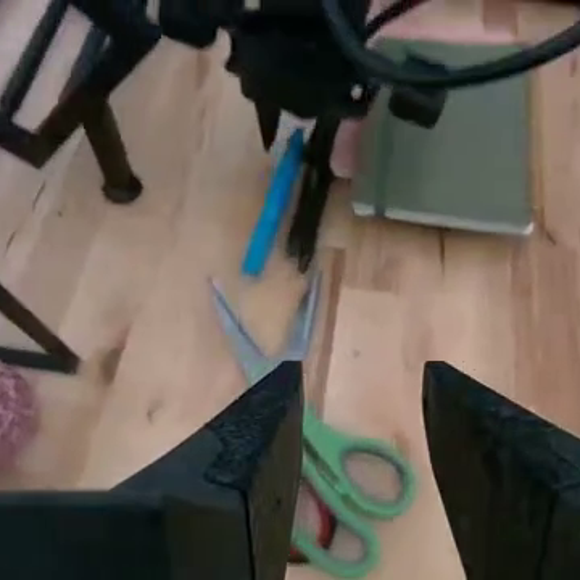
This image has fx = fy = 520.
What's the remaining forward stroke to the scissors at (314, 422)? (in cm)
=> 16.2 cm forward.
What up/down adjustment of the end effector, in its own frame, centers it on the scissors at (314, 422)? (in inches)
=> Move the gripper 4.6 in down.
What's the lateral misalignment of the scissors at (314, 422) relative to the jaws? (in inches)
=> Just about 0.5 in left.
